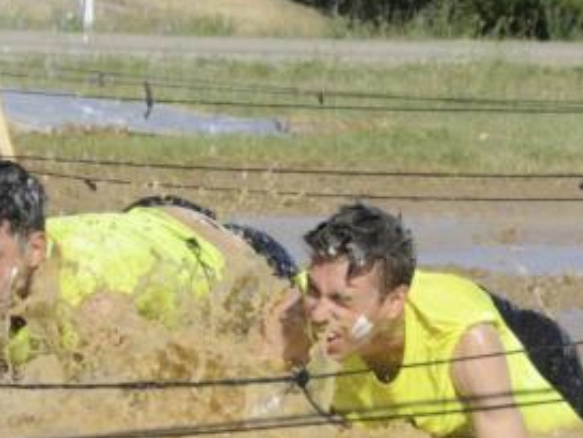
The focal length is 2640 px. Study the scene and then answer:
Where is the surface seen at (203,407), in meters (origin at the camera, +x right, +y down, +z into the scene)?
(-0.32, 0.69, 9.66)

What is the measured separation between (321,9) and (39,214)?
50.3m

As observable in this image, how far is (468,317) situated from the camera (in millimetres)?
8694

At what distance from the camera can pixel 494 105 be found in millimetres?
26971

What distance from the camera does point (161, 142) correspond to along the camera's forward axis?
76.2 ft

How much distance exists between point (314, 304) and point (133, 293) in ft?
3.62

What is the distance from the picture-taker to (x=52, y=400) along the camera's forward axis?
9.78 m

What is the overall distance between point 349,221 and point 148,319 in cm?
132

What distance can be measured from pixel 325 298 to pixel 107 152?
14006 millimetres

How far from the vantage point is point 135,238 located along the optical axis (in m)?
9.53

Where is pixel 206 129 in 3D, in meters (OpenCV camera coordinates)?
(-0.79, -0.83, 24.36)

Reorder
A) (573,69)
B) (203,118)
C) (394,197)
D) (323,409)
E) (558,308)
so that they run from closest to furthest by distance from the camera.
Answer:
(323,409) < (558,308) < (394,197) < (203,118) < (573,69)

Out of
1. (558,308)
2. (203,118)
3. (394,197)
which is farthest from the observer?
(203,118)

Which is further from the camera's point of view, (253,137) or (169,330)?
(253,137)

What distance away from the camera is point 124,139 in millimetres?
23342

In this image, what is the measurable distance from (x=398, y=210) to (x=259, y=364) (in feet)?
35.3

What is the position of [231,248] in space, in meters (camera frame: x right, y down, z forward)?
(-0.22, 0.11, 9.90)

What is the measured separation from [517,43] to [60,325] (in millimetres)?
28152

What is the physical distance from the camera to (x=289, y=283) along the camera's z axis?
32.5 ft

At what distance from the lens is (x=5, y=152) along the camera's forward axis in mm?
17075

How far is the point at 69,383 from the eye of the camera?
9.49m

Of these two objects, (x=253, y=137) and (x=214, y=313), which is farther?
(x=253, y=137)

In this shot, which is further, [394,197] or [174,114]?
[174,114]
